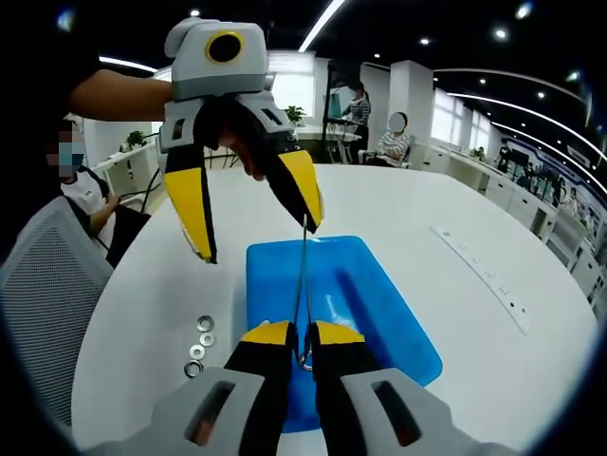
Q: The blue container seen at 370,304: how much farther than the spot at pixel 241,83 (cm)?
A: 6.5 cm
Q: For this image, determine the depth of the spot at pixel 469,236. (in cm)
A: 33.3 cm
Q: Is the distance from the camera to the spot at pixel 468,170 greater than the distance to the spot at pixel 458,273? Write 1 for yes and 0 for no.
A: 1
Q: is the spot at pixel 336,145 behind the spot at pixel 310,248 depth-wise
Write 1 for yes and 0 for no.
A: 1
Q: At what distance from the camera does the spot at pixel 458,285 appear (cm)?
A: 21.9 cm
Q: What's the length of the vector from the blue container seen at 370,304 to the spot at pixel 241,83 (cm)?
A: 23.0 cm
